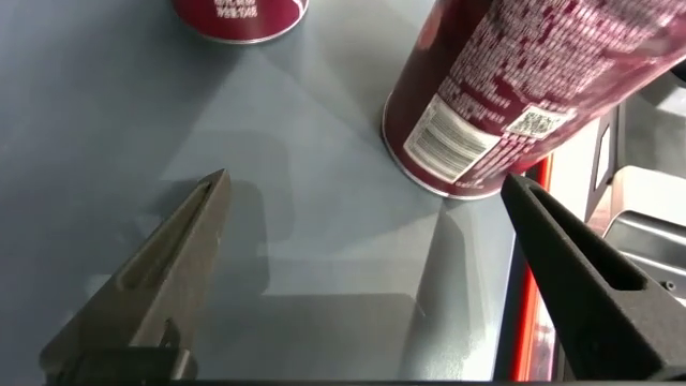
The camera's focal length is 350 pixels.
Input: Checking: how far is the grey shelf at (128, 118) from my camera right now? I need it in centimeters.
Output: 14.5 cm
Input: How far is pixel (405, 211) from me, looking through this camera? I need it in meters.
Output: 0.142 m
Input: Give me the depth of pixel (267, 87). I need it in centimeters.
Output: 15.8 cm
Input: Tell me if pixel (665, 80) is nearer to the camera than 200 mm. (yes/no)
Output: no
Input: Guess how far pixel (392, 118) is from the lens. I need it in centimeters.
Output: 14.1 cm
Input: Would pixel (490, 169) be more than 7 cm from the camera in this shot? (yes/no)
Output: yes
